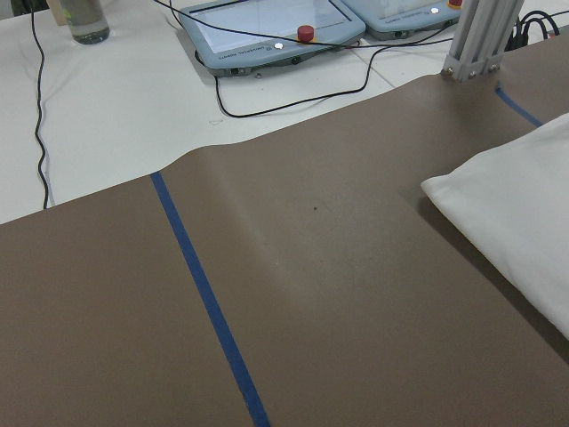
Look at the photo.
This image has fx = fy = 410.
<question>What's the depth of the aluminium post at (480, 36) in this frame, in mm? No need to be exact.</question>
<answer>I'd estimate 454 millimetres.</answer>
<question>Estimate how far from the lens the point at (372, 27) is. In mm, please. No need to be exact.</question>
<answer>It's roughly 738 millimetres from the lens.</answer>
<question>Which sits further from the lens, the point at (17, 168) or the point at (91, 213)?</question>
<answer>Farther: the point at (17, 168)</answer>
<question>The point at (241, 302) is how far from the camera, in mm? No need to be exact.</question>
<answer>Somewhere near 325 millimetres.</answer>
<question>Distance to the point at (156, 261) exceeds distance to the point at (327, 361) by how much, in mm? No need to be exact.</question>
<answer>By about 54 millimetres.</answer>
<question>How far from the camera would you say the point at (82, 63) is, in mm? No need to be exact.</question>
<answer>Its depth is about 728 millimetres.</answer>
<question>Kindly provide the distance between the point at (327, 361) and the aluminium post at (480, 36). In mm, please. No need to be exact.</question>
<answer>They're about 387 millimetres apart.</answer>
